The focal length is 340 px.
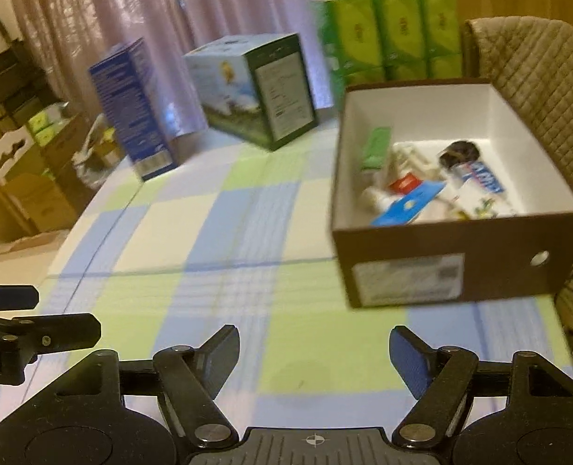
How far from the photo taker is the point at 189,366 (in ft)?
0.30

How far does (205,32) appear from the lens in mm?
1379

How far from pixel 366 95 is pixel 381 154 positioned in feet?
0.43

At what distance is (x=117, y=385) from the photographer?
0.07 m

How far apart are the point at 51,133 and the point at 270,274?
145.5 cm

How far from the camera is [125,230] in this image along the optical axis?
23.81 inches

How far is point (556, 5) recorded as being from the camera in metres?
0.47

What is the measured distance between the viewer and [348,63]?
0.53 metres

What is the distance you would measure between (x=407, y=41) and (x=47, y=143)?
4.211ft

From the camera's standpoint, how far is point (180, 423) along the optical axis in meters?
0.06

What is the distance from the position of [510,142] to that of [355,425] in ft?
1.43

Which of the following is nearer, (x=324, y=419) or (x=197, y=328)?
(x=324, y=419)

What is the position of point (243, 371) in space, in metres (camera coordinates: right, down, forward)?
(-0.047, 0.144, 0.343)

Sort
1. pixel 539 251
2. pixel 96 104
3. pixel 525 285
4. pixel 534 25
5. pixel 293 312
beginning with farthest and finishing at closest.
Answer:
pixel 96 104 > pixel 534 25 > pixel 293 312 > pixel 525 285 > pixel 539 251

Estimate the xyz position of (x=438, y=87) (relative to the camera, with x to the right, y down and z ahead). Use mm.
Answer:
(240, -239, 492)

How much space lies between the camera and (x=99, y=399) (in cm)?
6.2

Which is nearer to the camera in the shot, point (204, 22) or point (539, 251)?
point (539, 251)

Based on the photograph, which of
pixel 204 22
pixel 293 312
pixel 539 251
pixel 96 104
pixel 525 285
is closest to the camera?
pixel 539 251

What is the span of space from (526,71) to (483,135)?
23.0 cm

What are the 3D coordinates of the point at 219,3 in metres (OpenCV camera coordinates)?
(-0.317, -1.021, 1.301)

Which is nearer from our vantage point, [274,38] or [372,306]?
[372,306]

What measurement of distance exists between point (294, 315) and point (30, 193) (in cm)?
132.1

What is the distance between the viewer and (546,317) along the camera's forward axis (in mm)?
284
